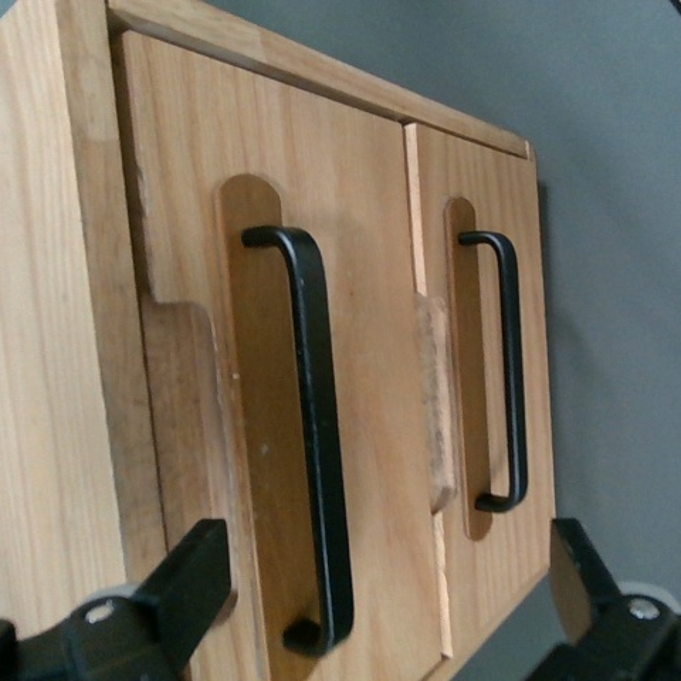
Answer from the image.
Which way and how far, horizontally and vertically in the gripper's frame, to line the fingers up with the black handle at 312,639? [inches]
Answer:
Left 1.2 inches, then down 2.7 inches
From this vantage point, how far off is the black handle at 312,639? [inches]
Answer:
8.2 inches
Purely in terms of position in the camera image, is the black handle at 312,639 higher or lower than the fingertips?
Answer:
Lower
